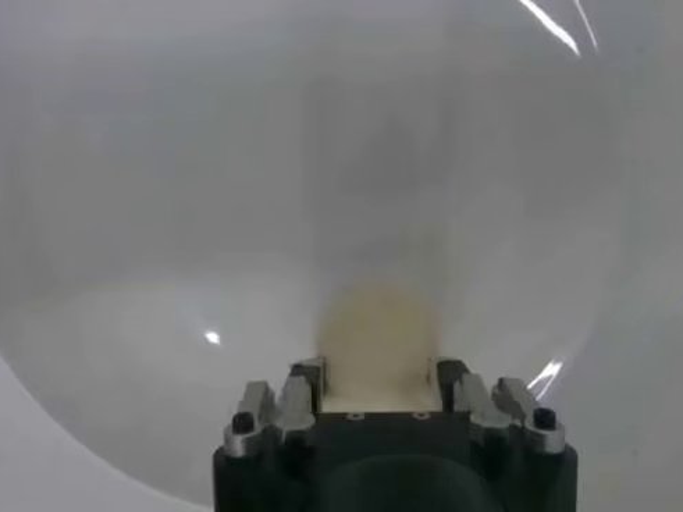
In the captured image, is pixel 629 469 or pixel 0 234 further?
pixel 629 469

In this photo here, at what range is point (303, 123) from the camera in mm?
224

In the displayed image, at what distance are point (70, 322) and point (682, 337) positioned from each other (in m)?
0.350

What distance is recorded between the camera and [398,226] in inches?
9.37

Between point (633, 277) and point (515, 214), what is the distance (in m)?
0.090

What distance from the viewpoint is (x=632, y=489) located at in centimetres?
28.8

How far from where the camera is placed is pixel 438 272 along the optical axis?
0.801 ft

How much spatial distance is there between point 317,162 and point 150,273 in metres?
0.096

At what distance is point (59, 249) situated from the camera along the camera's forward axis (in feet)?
0.702

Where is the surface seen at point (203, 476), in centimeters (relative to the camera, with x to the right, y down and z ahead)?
(-6.9, 11.1, 22.9)

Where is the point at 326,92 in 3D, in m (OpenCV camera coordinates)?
(-0.007, -0.079, 0.224)

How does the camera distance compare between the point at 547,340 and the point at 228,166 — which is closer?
the point at 228,166

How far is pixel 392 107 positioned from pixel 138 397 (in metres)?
0.191

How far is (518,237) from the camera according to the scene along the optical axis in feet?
0.815

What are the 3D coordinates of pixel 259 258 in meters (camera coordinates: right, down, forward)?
(-0.040, 0.001, 0.229)

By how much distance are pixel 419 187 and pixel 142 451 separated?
0.191m

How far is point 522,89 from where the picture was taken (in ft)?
0.784

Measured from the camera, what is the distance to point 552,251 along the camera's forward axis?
0.253 metres

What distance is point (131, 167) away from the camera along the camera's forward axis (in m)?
0.214

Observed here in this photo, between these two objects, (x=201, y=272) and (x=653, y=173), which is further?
(x=653, y=173)

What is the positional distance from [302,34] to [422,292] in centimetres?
14.1
